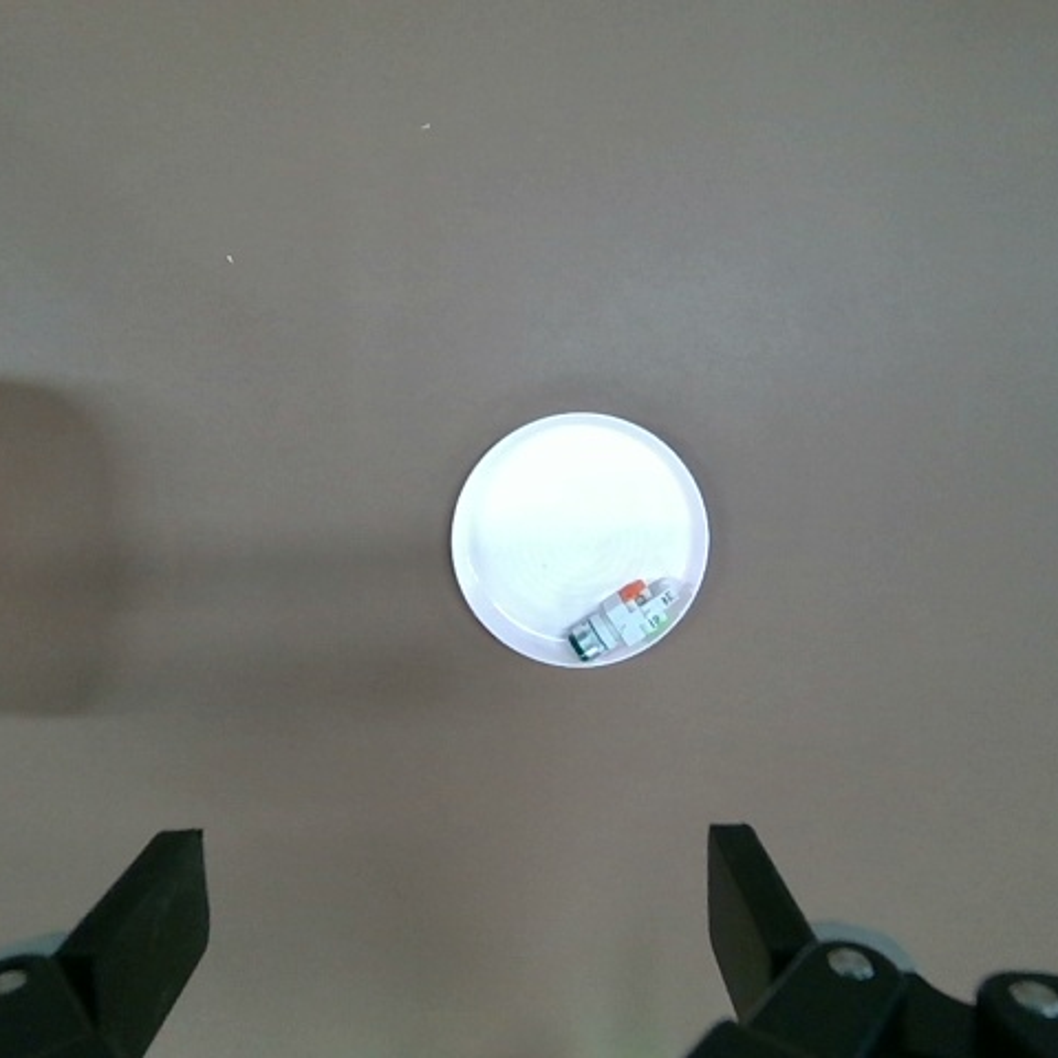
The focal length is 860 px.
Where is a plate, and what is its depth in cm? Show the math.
Pixel: (580, 508)
Opposite edges: (452, 540), (708, 540)
Size in the image = 708 - 452 = 256 px
Real size ~ 18.5 cm
Depth = focal length * real size / size in the image = 860 * 18.5 / 256 = 62.1 cm
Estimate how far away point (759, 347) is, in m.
0.610
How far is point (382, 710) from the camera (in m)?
0.651
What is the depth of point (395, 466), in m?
0.627
